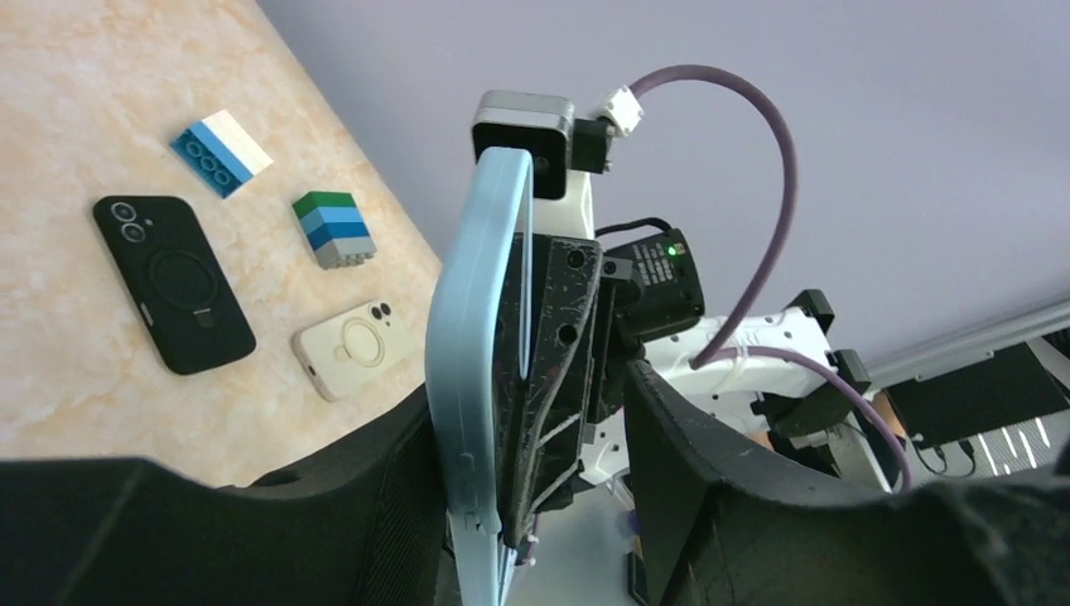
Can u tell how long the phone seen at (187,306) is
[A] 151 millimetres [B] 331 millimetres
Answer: [A] 151 millimetres
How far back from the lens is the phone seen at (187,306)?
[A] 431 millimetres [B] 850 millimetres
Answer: [A] 431 millimetres
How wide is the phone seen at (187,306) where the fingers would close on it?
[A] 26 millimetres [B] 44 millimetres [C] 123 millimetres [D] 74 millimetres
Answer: [D] 74 millimetres
